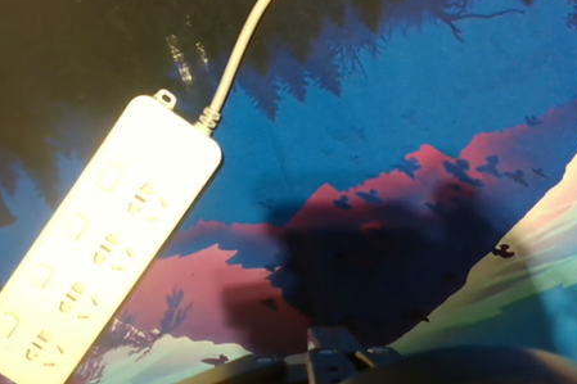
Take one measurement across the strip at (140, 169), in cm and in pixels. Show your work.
Physical size: about 7.4 cm
Opposite edges: (102, 143), (191, 204)
Apparent size = sqrt((191 - 102)^2 + (204 - 143)^2) = 108 px
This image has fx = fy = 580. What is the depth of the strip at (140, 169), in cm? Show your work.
Depth = focal length * physical size / apparent size = 580 * 7.4 / 108 = 39.7 cm
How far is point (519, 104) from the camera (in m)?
0.416
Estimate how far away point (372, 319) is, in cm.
43.7
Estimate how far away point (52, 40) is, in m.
0.403
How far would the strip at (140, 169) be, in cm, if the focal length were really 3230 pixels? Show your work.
Depth = focal length * physical size / apparent size = 3230 * 7.4 / 108 = 221.3 cm
